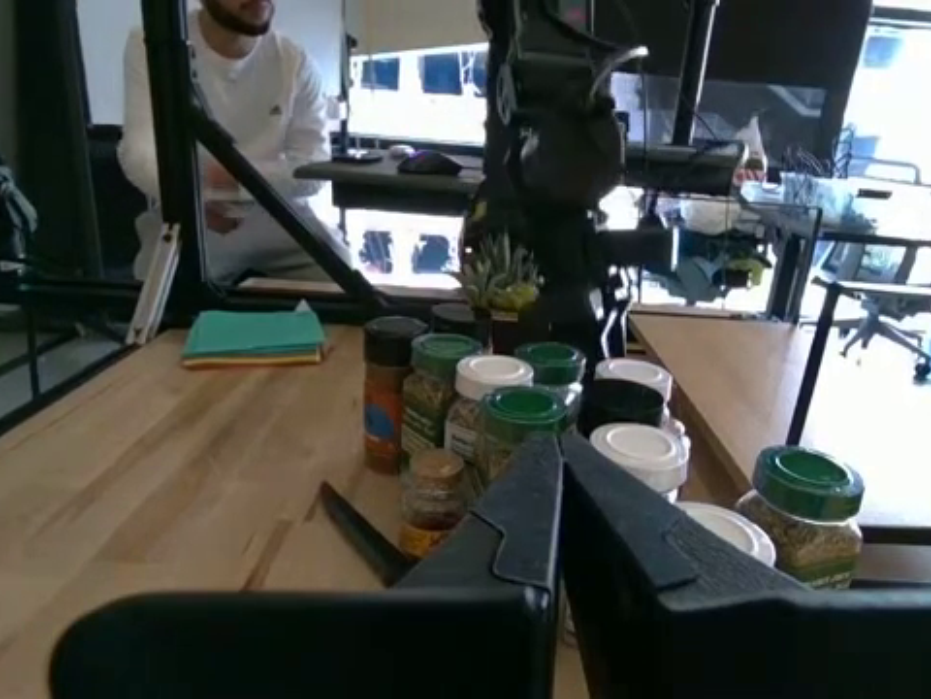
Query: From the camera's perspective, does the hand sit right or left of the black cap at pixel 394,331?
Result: right
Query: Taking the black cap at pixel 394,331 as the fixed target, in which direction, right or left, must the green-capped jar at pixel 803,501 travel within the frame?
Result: left
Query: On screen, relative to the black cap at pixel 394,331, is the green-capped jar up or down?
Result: down
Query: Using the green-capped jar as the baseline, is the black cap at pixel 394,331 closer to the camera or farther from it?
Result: farther
